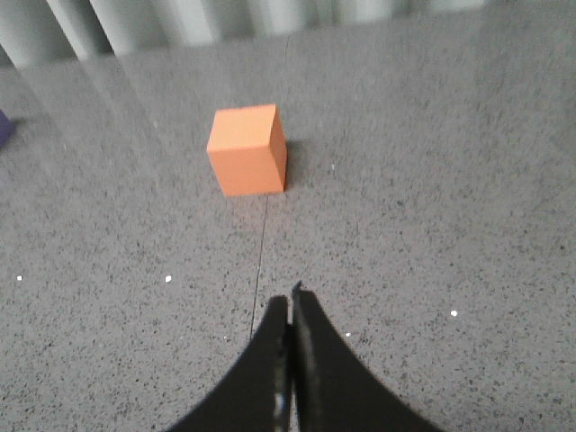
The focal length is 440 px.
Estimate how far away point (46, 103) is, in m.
0.63
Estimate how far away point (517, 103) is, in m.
0.46
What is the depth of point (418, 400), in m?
0.29
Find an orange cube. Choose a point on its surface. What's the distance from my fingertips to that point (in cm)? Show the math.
Where the fingertips would meet: at (296, 327), depth ≈ 11.7 cm
Orange cube: at (247, 149), depth ≈ 39.2 cm
Forward = object depth − fingertip depth = 39.2 − 11.7 = 27.5 cm
Right of the fingertips ≈ -3.6 cm
Down from the fingertips ≈ -8.1 cm
Distance = √(forward² + right² + down²) = √(27.5² + (-3.6)² + (-8.1)²) = 28.9 cm
